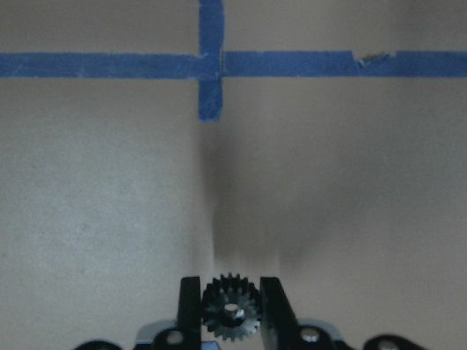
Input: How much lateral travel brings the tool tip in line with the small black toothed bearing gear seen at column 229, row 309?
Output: Left: 0.1 centimetres
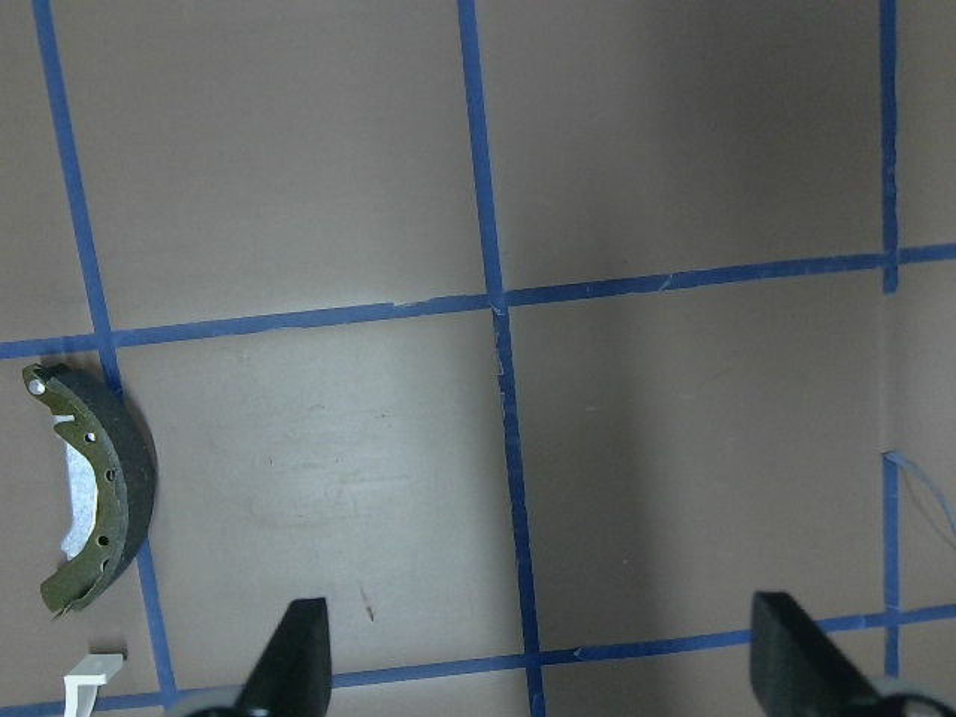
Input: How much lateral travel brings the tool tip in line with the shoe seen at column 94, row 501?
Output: Left: 25.2 centimetres
